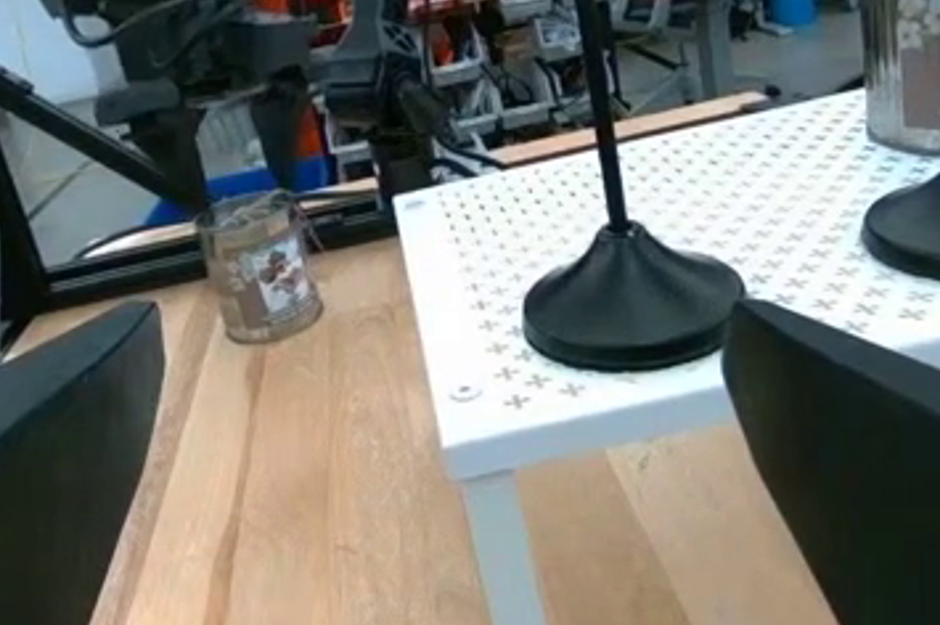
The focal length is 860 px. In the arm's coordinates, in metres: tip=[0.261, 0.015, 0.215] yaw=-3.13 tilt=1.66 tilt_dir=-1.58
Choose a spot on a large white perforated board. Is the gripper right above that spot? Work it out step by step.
Large white perforated board: pixel (755, 186)
Going straight down, the gripper lands: below the picture
Error right in the picture: about 0.135 m
Error up in the picture: about 0.239 m
Picture right, in the arm's axes = (cos(yaw), sin(yaw)) = (cos(-3.13), sin(-3.13)) = (-1.000, -0.012)
Picture up, in the arm's axes = (-sin(yaw), cos(yaw)) = (0.012, -1.000)
Move = error right * picture right + error up * picture up = 0.135 * (-1.000, -0.012) + 0.239 * (0.012, -1.000) = (-0.132, -0.241) m
New position = tip + move = (0.261, 0.015) + (-0.132, -0.241) = (0.129, -0.226) m
Distance to move = sqrt((-0.132)^2 + (-0.241)^2) = 0.275 m
Lined up (within 0.02 m)? 0.275 >= 0.02, so no
